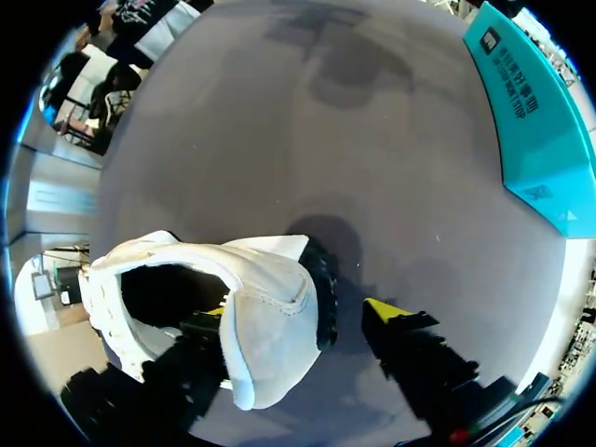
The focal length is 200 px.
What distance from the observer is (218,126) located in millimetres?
174

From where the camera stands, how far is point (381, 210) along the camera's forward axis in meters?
0.159

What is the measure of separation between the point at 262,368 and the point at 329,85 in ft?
0.761

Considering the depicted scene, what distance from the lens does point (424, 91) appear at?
158 millimetres

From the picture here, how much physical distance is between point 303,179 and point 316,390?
215mm

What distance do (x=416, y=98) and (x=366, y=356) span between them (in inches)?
10.85

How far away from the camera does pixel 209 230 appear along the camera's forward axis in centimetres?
17.0

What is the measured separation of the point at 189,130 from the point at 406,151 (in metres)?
0.237

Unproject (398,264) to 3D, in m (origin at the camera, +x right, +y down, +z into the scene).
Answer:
(0.075, 0.031, 0.156)

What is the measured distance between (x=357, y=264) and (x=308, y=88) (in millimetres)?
182

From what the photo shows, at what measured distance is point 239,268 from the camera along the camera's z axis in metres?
0.081

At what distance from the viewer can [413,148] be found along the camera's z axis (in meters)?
0.158

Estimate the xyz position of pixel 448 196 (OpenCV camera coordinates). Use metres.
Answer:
(0.132, -0.032, 0.154)

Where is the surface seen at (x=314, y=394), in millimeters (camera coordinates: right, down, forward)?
(3, 179, 157)

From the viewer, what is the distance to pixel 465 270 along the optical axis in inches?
5.90

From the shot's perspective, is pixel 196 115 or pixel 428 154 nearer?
pixel 428 154

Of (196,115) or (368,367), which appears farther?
(196,115)

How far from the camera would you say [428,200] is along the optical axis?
15.6 centimetres

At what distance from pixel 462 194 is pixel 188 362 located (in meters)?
0.239

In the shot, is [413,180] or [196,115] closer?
[413,180]

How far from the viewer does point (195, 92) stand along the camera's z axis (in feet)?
0.591
